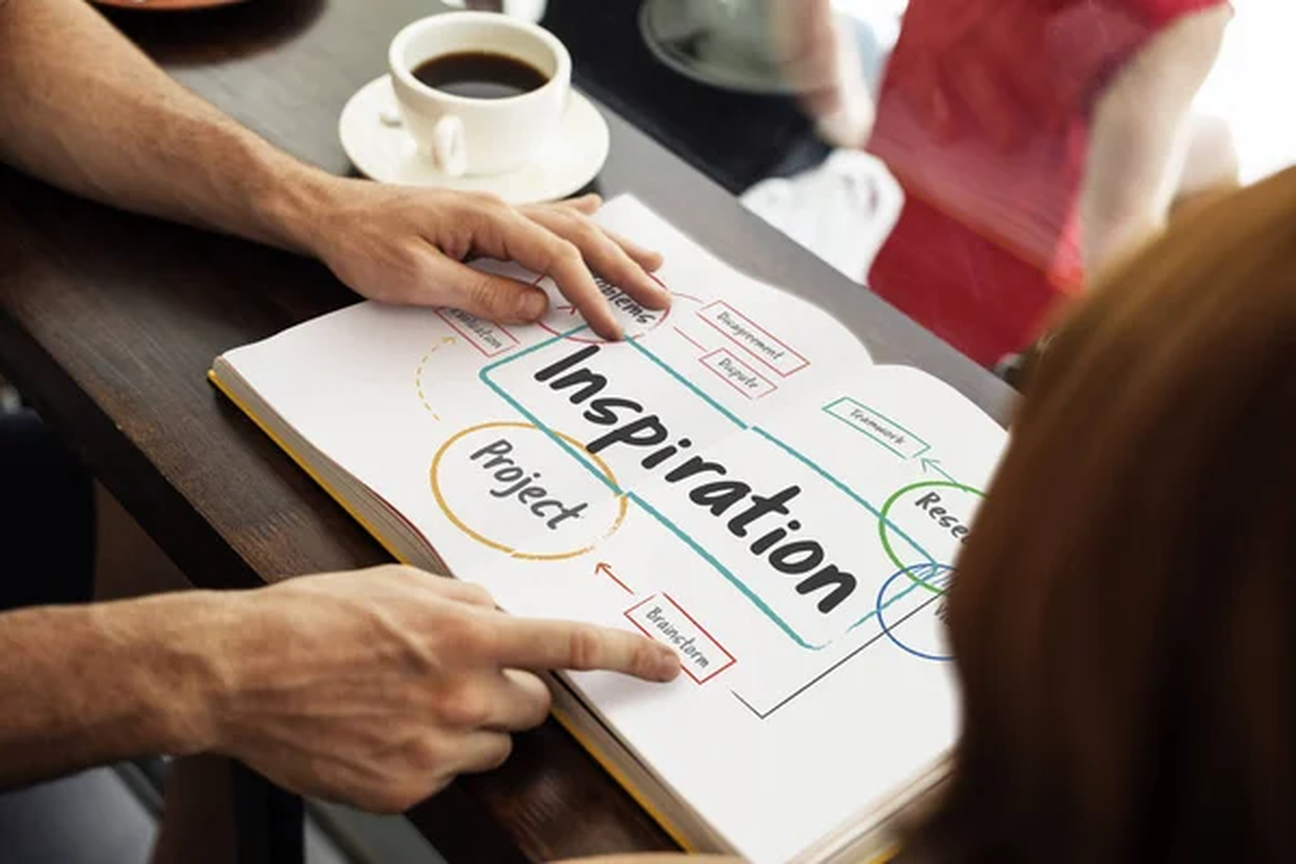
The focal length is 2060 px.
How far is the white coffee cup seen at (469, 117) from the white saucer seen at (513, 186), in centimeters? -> 4.7 cm
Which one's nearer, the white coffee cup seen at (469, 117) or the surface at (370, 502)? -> the surface at (370, 502)
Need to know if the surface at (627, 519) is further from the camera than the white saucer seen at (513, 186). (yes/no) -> no
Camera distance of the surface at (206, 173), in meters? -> 1.027 m
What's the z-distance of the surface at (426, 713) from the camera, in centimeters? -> 83.8 cm
